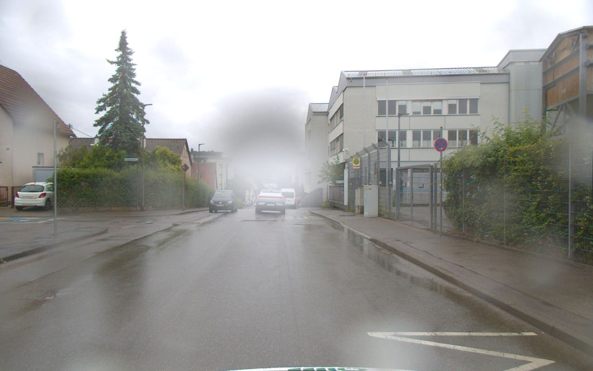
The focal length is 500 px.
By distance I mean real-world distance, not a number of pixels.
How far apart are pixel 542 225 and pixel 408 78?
4705cm

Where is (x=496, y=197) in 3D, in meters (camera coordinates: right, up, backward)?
(4.71, -0.35, -12.03)

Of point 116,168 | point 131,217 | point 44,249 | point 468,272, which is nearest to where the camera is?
point 468,272

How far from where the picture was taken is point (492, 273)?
8.39 meters

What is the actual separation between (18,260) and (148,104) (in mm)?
20761

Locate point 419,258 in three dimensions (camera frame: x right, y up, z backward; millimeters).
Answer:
(2465, -1510, -10419)

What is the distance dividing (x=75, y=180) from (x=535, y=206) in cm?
2454

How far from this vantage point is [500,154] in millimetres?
11413

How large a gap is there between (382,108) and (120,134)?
3607cm

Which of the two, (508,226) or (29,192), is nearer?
(508,226)

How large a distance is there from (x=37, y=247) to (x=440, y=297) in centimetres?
940

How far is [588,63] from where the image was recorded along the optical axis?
1184 centimetres

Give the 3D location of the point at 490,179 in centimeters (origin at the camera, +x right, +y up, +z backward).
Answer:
(461, 8, -1215)

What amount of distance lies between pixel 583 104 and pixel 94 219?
67.7 ft

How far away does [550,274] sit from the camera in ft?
26.2

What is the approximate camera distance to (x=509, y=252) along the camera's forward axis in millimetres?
10780

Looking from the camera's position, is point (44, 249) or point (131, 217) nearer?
point (44, 249)

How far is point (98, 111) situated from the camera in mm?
32020

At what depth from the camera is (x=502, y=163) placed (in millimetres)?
11622

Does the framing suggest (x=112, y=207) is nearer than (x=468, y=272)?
No

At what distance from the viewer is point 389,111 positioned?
199ft

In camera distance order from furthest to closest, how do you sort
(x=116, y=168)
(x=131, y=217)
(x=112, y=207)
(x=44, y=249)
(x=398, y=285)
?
(x=116, y=168) > (x=112, y=207) > (x=131, y=217) > (x=44, y=249) > (x=398, y=285)

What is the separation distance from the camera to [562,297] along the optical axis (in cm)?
657
